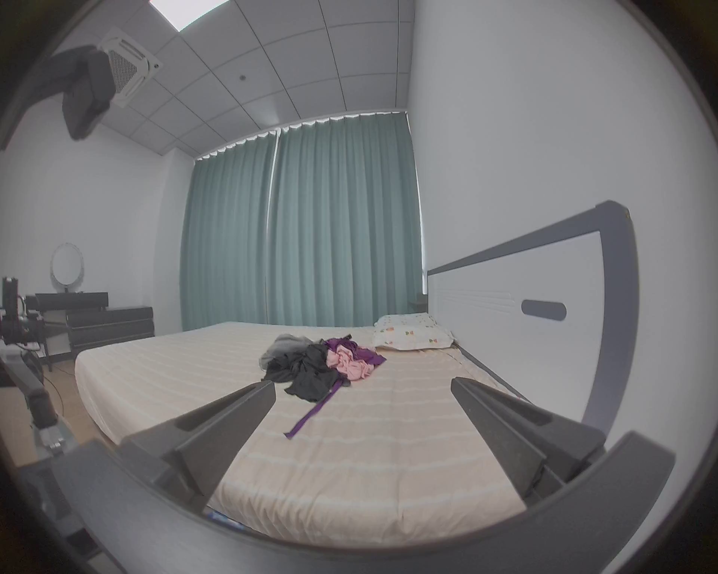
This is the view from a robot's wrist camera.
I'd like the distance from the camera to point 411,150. About 187 cm from the camera.
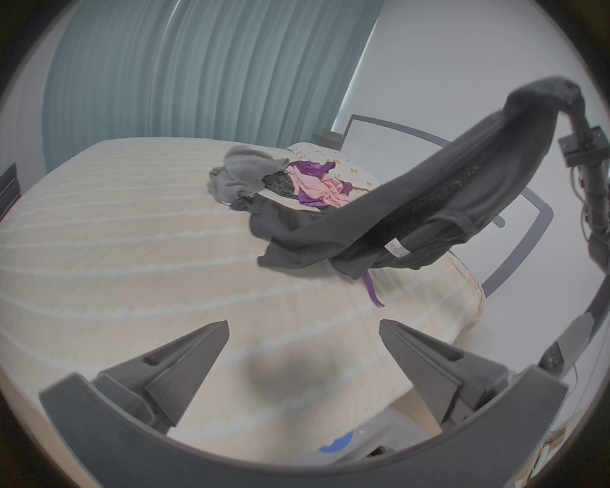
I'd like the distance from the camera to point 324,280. About 30 cm from the camera.
